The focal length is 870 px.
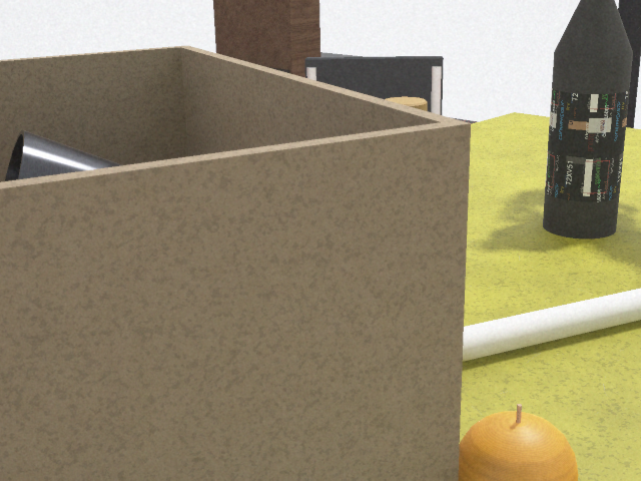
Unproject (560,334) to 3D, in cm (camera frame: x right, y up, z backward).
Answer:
(18.4, -7.2, -66.9)

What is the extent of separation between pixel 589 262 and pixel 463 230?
47.2cm

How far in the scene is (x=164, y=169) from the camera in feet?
1.089

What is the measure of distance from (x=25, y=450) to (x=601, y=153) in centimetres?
68.7

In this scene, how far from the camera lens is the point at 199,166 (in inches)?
13.32

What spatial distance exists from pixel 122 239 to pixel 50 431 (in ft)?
0.266

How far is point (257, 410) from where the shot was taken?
15.11 inches

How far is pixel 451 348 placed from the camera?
1.402ft

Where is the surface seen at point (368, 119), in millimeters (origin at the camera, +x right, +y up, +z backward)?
(25, 63, -456)

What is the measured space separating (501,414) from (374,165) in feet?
0.563

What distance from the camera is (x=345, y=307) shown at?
390mm

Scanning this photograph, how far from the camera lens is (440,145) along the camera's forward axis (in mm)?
389

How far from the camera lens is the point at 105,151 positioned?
2.285ft

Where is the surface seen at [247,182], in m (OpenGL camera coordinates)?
(-0.029, 0.023, -0.350)

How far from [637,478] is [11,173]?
47.3cm

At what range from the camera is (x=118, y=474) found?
36.0 cm

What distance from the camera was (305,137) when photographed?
525 mm
